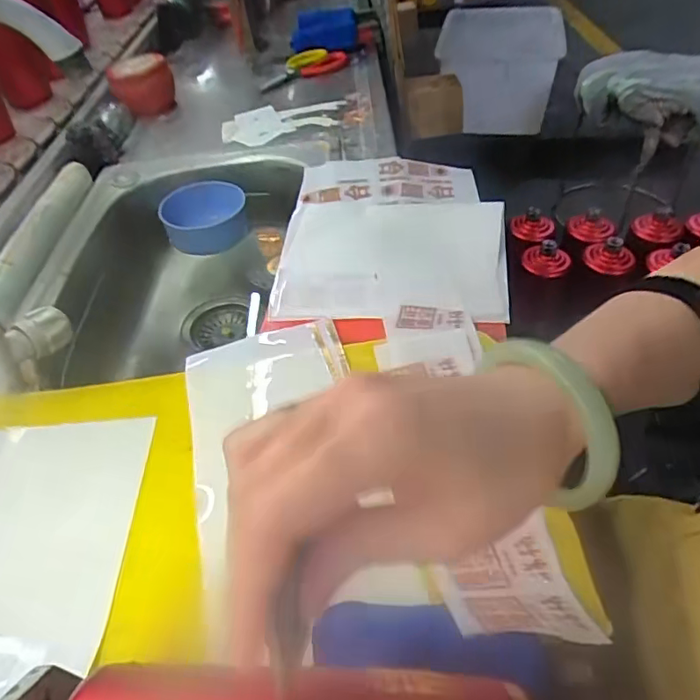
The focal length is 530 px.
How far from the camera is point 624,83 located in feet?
5.045

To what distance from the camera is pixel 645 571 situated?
311mm

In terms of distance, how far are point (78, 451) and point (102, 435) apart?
2.1cm

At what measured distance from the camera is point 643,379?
282 millimetres

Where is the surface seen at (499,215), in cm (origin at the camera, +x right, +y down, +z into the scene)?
(15.6, -14.1, 55.7)

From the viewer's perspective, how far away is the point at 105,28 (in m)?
1.332

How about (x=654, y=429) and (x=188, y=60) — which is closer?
(x=654, y=429)

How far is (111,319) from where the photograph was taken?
0.692m

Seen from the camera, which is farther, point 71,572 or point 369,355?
point 369,355

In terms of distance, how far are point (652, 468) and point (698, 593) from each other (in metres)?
0.106

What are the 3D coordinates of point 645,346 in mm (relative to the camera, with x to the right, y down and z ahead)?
(155, -2, 279)

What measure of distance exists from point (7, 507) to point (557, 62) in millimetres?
2615

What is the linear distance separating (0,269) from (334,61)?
73.5 cm

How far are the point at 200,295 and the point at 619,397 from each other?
0.575 m

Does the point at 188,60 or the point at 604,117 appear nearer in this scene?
the point at 188,60

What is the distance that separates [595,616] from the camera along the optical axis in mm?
285

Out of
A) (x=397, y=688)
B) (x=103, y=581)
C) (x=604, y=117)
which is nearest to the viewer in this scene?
(x=397, y=688)

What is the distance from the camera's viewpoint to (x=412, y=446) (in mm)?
165

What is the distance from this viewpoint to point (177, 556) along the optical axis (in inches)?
14.00

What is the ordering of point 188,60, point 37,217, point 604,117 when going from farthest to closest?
point 604,117 → point 188,60 → point 37,217

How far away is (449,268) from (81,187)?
506mm

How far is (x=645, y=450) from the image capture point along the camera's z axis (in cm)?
30.4

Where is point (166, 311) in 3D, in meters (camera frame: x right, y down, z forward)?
(-0.248, -0.052, 0.719)
